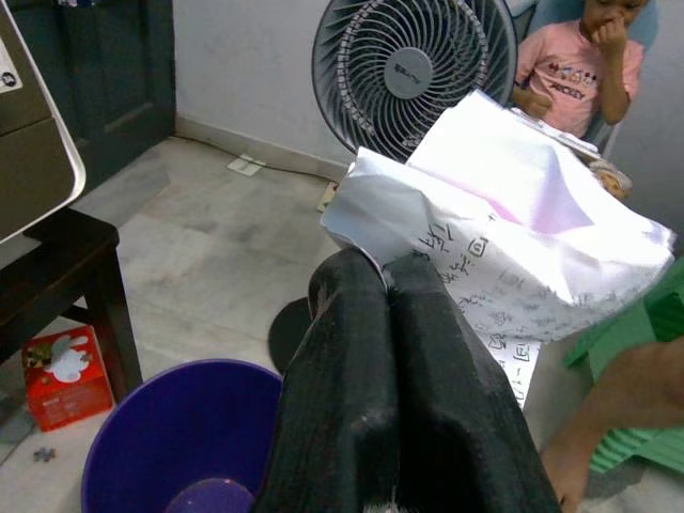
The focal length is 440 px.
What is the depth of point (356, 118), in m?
0.587
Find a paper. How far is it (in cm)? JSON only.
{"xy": [535, 251], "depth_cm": 9.1}
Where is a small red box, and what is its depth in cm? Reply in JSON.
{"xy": [67, 385], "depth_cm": 73.3}
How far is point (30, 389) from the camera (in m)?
0.713
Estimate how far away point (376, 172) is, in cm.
9.1
